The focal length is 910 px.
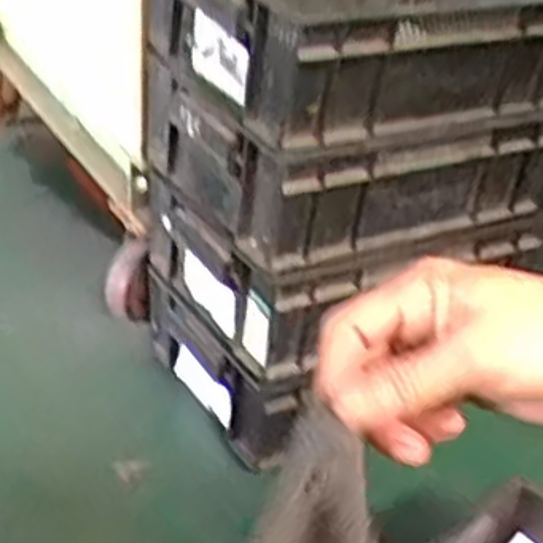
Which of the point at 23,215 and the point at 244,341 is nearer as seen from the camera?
the point at 244,341

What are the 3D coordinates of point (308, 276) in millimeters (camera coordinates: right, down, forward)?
(32, 4, 793)

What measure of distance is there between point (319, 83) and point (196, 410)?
0.42 metres

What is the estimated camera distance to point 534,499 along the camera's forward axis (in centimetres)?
75.5

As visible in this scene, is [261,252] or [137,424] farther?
[137,424]

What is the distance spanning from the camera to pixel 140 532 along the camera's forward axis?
0.83 metres

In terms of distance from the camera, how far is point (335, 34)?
69.4cm

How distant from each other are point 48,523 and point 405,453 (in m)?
0.60

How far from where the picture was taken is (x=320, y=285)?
2.628 ft

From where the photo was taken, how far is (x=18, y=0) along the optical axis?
4.404 ft

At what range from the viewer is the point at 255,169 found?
77.1 centimetres

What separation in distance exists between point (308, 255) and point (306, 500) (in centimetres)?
49.8

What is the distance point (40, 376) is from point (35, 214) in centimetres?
33.9

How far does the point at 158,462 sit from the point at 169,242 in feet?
0.75

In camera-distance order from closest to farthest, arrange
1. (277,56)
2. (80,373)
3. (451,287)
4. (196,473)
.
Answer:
(451,287) → (277,56) → (196,473) → (80,373)

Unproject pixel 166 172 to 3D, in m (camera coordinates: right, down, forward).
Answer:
(-0.106, -0.099, 0.918)

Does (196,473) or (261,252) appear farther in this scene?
(196,473)

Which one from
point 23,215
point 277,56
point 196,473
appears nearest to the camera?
point 277,56

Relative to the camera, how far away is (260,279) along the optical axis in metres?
0.80

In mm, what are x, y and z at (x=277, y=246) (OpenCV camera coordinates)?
(5, -22, 788)

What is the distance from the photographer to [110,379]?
1012 mm

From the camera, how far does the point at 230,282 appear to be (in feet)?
2.76

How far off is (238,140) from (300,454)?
47.7 cm
